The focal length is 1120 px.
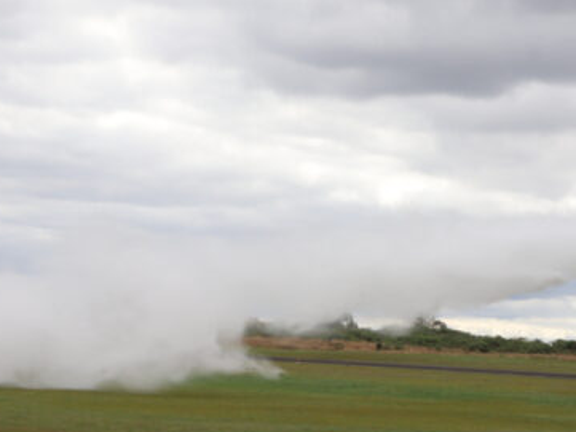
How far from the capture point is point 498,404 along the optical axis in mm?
65657

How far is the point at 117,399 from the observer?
5830cm

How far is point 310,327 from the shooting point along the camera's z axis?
5506 centimetres

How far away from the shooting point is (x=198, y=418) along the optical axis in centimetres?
4763

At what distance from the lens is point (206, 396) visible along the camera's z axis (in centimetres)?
6340

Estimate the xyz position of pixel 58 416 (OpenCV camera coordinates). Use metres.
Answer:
(-9.15, 8.08, 45.54)

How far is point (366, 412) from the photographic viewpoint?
56217 millimetres

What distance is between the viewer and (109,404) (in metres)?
54.5

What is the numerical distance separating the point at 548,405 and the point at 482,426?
1743cm

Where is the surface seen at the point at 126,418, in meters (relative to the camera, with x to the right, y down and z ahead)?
(-6.53, 8.28, 46.06)

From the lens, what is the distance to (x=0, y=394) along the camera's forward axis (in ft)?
186

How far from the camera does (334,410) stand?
56130 millimetres

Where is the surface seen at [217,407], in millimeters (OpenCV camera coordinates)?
(-3412, 9400, 54953)
